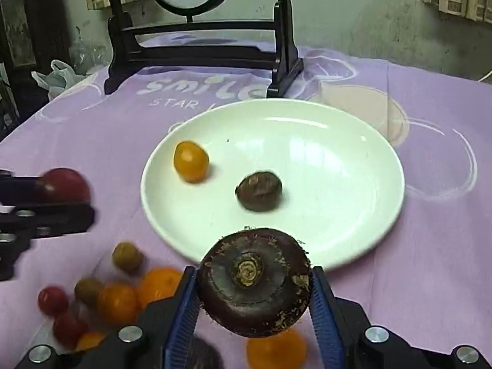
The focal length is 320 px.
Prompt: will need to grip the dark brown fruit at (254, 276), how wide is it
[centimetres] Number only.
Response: 4.0

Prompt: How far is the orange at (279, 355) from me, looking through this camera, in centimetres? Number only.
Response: 17.6

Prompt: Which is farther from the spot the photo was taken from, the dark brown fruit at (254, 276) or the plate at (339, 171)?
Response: plate

